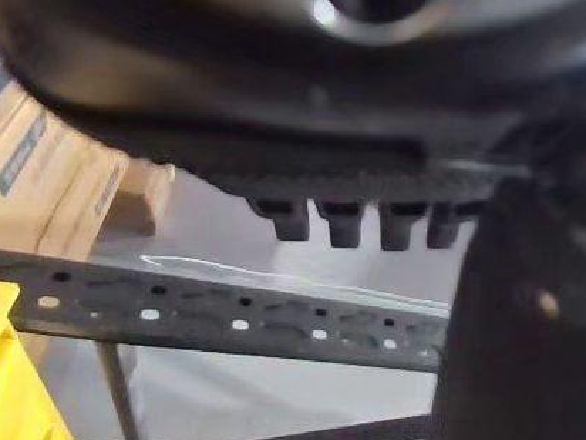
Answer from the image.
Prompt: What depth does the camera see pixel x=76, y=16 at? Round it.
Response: The camera is 2 in from pixel x=76, y=16.

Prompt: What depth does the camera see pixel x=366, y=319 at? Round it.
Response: The camera is 13 in from pixel x=366, y=319.

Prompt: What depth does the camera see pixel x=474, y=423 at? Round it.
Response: The camera is 2 in from pixel x=474, y=423.

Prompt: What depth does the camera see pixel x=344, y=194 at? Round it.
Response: The camera is 3 in from pixel x=344, y=194.

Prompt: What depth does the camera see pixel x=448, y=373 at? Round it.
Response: The camera is 2 in from pixel x=448, y=373.

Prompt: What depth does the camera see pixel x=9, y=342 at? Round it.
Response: The camera is 11 in from pixel x=9, y=342.

